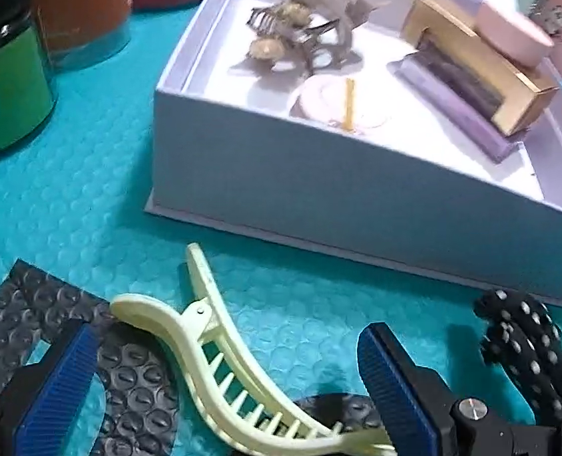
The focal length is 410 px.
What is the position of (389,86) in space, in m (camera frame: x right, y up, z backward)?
(0.070, 0.087, -0.240)

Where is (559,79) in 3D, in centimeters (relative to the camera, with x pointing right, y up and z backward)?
(19.0, 9.5, -21.4)

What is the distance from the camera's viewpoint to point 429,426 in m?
0.074

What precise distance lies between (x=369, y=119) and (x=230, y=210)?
90 mm

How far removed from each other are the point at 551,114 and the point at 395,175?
0.185 metres

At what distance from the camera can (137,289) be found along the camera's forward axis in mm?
134

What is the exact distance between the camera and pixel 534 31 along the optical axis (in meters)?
0.188

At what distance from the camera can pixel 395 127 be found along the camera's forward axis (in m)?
0.217

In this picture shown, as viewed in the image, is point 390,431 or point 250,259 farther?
point 250,259

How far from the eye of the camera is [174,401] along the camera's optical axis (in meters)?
0.116

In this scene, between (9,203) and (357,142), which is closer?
(357,142)

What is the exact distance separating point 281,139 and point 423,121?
5.66 inches

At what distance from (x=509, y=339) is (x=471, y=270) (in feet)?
0.144

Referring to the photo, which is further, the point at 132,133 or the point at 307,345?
the point at 132,133

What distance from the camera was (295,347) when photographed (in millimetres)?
137

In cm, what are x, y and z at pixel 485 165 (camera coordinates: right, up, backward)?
(12.3, 3.6, -22.1)

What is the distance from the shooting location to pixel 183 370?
11.6 centimetres

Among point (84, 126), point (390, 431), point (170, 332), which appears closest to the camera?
point (390, 431)

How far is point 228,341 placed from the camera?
0.394 feet

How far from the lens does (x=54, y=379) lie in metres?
0.079

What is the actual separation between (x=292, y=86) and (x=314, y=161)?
10.8cm

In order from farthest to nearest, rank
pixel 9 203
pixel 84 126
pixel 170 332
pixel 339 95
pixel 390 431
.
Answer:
pixel 339 95 → pixel 84 126 → pixel 9 203 → pixel 170 332 → pixel 390 431

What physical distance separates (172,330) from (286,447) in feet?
0.160
